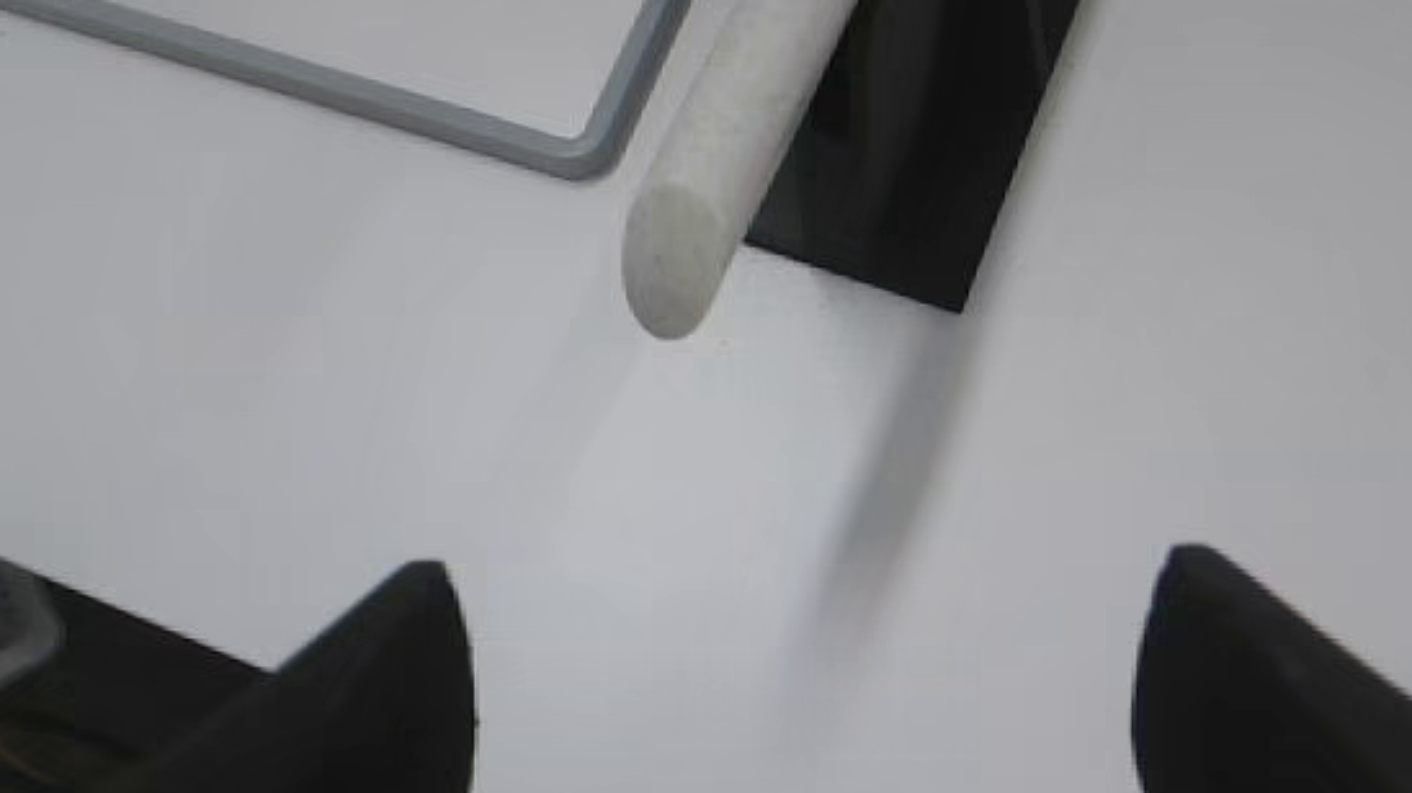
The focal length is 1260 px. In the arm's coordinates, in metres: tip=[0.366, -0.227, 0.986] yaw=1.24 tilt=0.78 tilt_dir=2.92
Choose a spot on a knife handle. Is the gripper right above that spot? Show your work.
Knife handle: at (763, 68)
Spot straight below the gripper: (883, 773)
Offset right in the image ~ -0.012 m
Offset up in the image ~ 0.110 m
Image right, in the arm's axes = (cos(yaw), sin(yaw)) = (cos(1.24), sin(1.24)) = (0.325, 0.946)
Image up, in the arm's axes = (-sin(yaw), cos(yaw)) = (-0.946, 0.325)
Move = offset right * image right + offset up * image up = -0.012 * (0.325, 0.946) + 0.110 * (-0.946, 0.325) = (-0.108, 0.024) m
Goal = tip + move = (0.366, -0.227) + (-0.108, 0.024) = (0.258, -0.203) m
Length of the move = sqrt((-0.108)**2 + 0.024**2) = 0.111 m
Lined up (within 0.02 m)? 0.111 >= 0.02, so no
